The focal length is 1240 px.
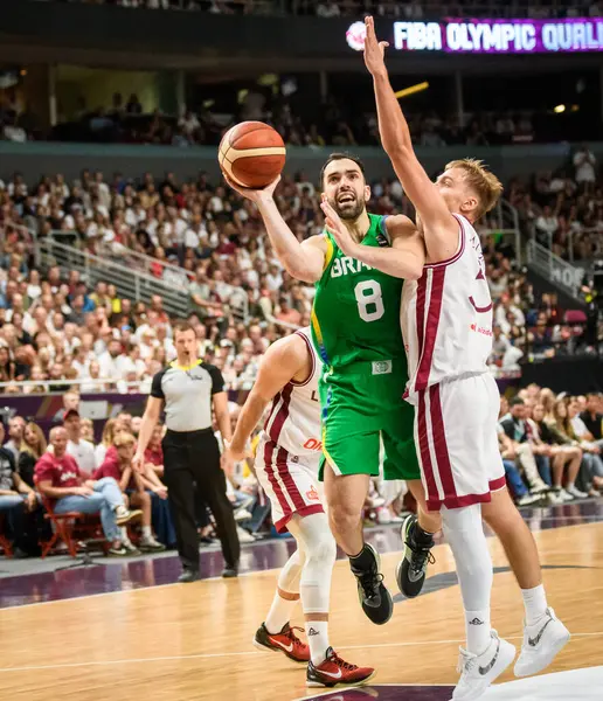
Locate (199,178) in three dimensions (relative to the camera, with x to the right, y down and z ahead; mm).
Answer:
(-1972, -3324, 23922)

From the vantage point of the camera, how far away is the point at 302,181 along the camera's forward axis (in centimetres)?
2491

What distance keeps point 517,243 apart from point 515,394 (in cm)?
768

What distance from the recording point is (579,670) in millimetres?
5387

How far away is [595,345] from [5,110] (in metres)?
12.3

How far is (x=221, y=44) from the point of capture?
2498 cm

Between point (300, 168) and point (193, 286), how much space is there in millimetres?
7812

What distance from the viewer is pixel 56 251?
19.8 m

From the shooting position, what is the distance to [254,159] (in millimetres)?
5453

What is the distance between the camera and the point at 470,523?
16.4 feet

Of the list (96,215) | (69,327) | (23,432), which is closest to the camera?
(23,432)

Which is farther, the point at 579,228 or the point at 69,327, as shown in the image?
the point at 579,228

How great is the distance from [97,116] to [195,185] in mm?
3227

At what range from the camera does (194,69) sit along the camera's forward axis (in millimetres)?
28188

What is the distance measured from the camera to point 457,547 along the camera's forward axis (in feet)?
16.5

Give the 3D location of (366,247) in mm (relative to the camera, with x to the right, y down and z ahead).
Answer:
(267, -425, 5098)

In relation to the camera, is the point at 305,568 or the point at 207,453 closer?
the point at 305,568

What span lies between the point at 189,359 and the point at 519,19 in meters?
20.1

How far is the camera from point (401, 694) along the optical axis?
5.30 meters

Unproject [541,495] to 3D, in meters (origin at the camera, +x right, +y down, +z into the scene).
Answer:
(3.03, 1.83, 15.63)

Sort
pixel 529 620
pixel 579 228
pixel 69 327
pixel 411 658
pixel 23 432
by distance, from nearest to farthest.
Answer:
pixel 529 620 < pixel 411 658 < pixel 23 432 < pixel 69 327 < pixel 579 228

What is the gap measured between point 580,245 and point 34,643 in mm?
20908

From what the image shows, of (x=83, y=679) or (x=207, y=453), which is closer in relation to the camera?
(x=83, y=679)
